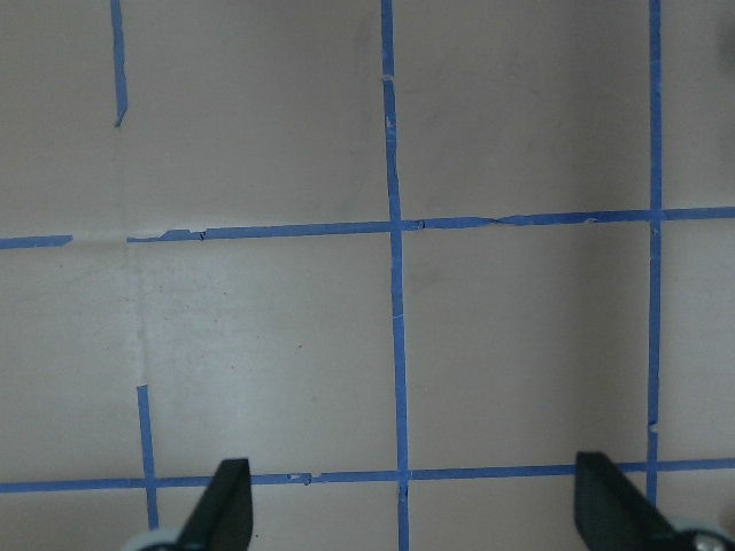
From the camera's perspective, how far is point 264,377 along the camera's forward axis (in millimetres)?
501

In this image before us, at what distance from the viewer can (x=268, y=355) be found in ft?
1.636

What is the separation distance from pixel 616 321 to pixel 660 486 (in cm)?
16.7

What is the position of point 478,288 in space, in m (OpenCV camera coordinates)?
(0.096, 0.016, 0.490)

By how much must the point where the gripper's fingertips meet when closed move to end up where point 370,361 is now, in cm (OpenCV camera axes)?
(-1.5, 2.4, 33.8)

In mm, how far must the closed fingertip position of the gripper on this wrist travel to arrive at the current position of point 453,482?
382

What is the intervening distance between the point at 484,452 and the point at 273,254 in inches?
10.74

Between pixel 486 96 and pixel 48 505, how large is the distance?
22.43 inches

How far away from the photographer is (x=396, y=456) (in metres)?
0.506

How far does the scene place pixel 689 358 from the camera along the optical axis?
19.41 inches

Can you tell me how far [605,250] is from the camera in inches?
19.08

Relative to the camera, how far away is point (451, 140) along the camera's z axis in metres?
0.477

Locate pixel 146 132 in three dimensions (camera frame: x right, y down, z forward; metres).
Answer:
(-0.206, -0.126, 0.481)

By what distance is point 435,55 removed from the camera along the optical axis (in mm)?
470

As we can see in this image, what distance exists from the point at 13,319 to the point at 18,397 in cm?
7.6

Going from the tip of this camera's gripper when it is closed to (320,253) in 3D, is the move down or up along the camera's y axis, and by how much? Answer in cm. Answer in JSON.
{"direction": "up", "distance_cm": 7.7}

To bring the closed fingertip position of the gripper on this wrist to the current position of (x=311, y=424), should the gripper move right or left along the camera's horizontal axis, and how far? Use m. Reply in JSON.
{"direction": "left", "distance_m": 0.070}

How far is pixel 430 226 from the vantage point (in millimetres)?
485

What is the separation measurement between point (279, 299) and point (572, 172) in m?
0.291

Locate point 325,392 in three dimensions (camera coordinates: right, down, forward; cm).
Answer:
(-4.6, 11.3, 50.1)

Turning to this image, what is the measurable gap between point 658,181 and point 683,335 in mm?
144

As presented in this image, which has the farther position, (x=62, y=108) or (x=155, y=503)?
(x=155, y=503)

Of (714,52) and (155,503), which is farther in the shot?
(155,503)

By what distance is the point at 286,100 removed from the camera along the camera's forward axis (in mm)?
476
